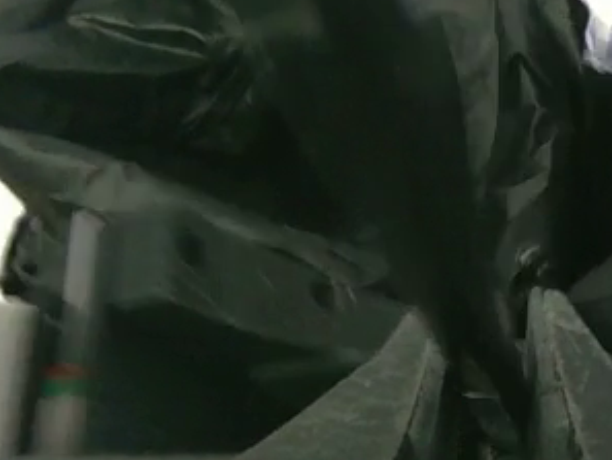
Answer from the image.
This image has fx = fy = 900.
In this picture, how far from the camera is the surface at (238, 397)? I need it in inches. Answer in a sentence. The distance from the camera to the surface at (238, 397) is 7.9 inches.
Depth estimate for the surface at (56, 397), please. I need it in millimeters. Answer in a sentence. In camera coordinates, the surface at (56, 397) has a depth of 172 millimeters.
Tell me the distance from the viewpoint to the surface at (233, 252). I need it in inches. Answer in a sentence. The surface at (233, 252) appears at a camera distance of 7.5 inches.
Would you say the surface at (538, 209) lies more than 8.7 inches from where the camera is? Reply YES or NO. YES
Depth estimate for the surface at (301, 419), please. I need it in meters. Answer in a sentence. Measured from the camera, the surface at (301, 419) is 0.092 meters away.
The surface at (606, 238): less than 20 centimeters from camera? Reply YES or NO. NO
